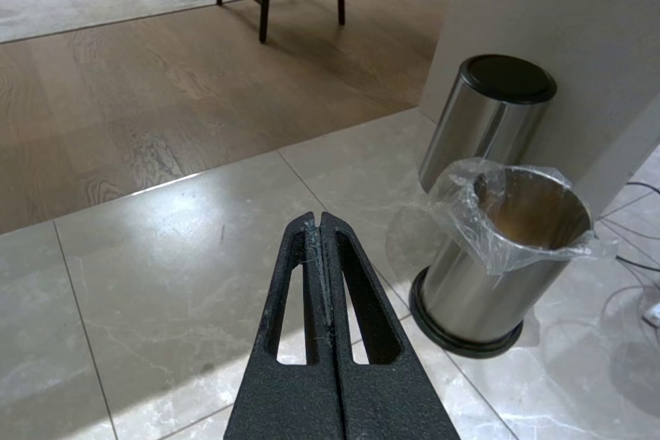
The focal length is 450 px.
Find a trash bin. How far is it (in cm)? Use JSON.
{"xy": [507, 210], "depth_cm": 79.8}
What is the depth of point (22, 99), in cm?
142.1
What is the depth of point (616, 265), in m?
0.975
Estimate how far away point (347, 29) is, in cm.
184.0
